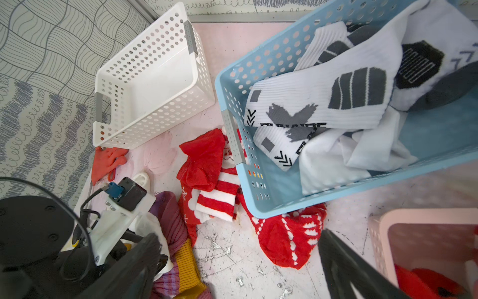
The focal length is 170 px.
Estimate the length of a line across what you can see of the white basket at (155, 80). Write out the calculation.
Physical size: about 22.3 cm
Edges: (123, 48), (168, 129)
Apparent size = sqrt((168 - 123)^2 + (129 - 48)^2) = 93 px
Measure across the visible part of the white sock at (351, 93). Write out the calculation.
Physical size: about 9.5 cm
Edges: (334, 58), (369, 128)
Apparent size = sqrt((369 - 334)^2 + (128 - 58)^2) = 78 px
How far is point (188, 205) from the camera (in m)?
0.31
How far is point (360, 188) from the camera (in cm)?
15.5
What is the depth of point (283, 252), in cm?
23.0
